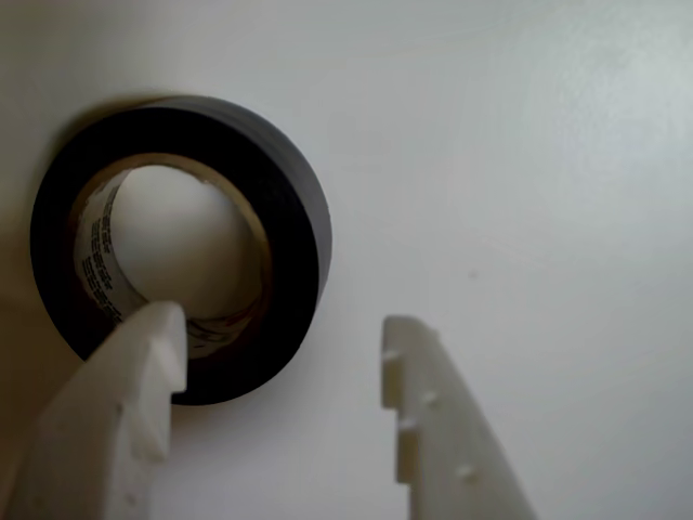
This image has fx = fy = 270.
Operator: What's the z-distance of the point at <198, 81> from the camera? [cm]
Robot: around 11.3 cm
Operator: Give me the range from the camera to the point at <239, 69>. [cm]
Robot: around 11.1 cm
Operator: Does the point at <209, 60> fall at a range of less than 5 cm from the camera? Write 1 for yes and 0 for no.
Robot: 0
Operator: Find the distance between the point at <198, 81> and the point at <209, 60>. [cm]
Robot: around 1.0 cm
